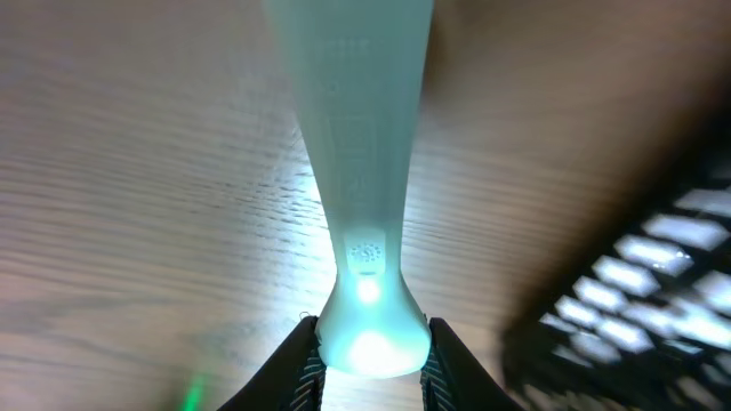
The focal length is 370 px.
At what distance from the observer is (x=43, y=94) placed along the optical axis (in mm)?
110

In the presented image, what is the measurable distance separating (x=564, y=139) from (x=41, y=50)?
0.521 ft

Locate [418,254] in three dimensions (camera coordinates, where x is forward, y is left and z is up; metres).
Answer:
(0.156, -0.021, -0.020)

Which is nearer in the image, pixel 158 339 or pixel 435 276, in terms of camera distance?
pixel 435 276

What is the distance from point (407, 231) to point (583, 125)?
0.071m

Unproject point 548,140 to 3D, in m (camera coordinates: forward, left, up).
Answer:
(0.122, -0.060, 0.022)

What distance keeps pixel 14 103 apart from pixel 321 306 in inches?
5.29

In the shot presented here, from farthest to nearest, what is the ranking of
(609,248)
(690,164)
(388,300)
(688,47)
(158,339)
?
1. (158,339)
2. (609,248)
3. (690,164)
4. (688,47)
5. (388,300)

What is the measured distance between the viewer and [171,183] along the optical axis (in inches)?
5.18

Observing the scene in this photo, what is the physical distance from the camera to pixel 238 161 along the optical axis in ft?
0.414

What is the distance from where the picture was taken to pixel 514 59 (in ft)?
0.346

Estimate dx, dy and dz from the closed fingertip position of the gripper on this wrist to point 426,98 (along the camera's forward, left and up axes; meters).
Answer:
(0.017, -0.019, 0.066)

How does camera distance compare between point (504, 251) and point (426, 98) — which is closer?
point (426, 98)

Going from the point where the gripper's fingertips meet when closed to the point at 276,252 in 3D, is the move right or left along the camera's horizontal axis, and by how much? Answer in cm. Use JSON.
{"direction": "left", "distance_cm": 3.7}

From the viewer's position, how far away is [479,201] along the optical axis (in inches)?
5.45

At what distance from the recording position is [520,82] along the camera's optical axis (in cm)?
11.0

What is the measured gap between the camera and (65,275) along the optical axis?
0.163 m

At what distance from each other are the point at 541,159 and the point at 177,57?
4.67 inches

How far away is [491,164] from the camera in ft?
0.420

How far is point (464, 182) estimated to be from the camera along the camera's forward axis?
0.133 m

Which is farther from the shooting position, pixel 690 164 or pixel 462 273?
pixel 462 273

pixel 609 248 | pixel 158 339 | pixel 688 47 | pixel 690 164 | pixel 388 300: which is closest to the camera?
pixel 388 300

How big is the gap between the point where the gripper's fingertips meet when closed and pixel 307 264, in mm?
69

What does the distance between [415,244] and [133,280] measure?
0.127m

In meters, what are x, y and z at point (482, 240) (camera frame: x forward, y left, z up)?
(0.151, -0.047, -0.014)

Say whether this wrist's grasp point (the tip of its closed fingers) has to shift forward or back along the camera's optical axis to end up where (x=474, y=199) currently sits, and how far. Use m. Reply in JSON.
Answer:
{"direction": "forward", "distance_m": 0.042}

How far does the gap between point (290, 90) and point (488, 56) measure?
0.058 m
